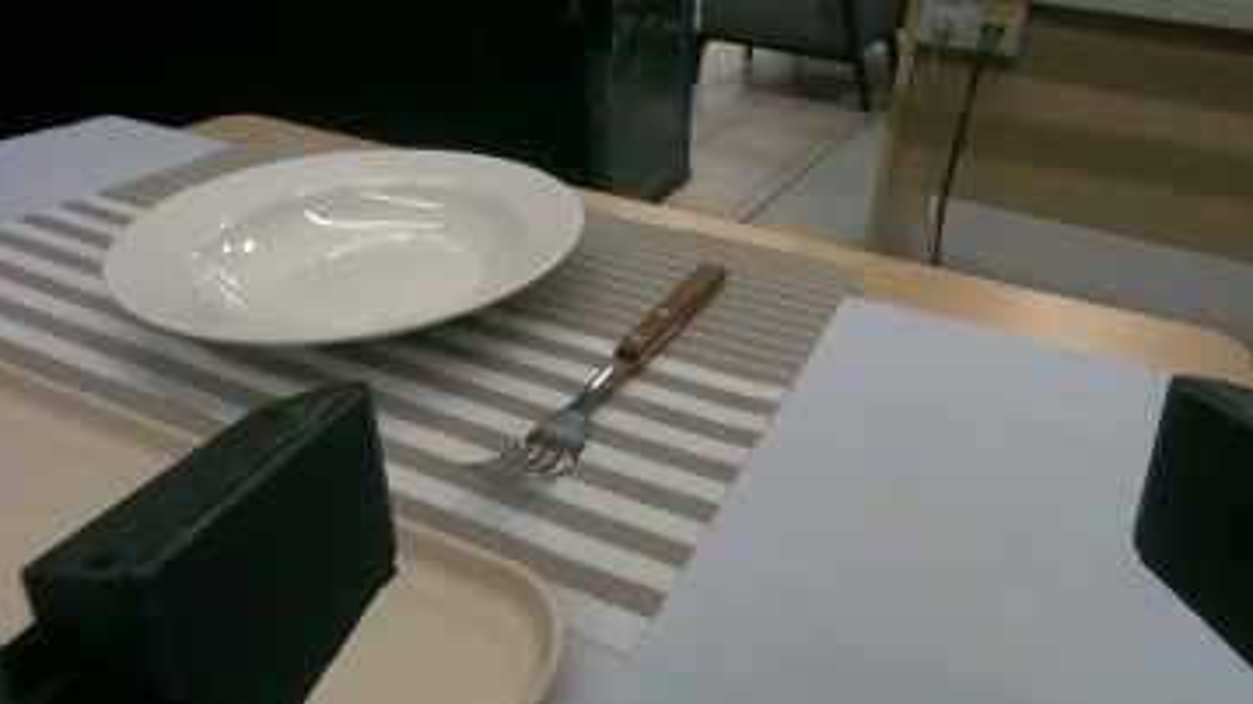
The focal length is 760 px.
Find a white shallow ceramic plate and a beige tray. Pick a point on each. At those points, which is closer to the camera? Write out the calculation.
White shallow ceramic plate: at (348, 246), depth ≈ 41.0 cm
Beige tray: at (425, 702), depth ≈ 20.9 cm
Compare the depths: 20.9 < 41.0
Closer to the camera: beige tray
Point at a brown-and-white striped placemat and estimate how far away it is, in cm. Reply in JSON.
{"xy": [477, 376], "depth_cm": 33.6}
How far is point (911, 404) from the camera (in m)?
0.336
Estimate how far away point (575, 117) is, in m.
1.539
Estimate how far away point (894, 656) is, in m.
0.232
